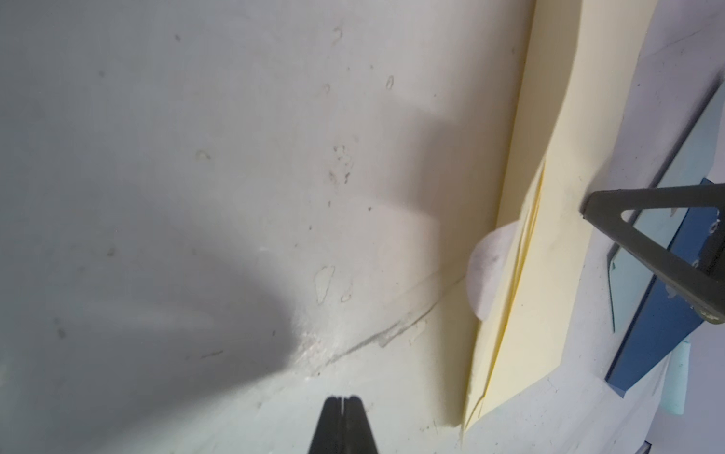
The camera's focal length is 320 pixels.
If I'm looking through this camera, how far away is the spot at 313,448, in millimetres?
approximately 73mm

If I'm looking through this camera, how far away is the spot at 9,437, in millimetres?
approximately 65mm

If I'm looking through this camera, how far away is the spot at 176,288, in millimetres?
approximately 78mm

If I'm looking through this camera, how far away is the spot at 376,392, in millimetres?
approximately 133mm

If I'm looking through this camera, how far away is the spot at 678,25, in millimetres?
approximately 221mm

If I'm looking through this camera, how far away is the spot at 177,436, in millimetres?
approximately 88mm

